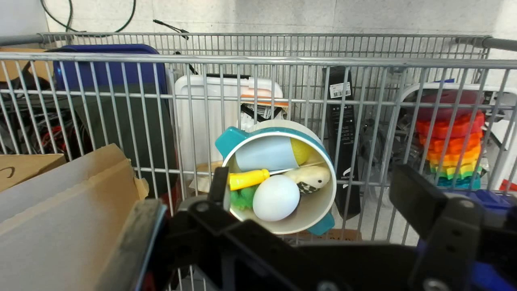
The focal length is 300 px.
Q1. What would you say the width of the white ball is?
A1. 54mm.

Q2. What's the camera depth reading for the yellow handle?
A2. 311mm.

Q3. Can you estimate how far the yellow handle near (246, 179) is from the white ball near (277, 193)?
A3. 36mm.

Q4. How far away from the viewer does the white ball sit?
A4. 299mm.

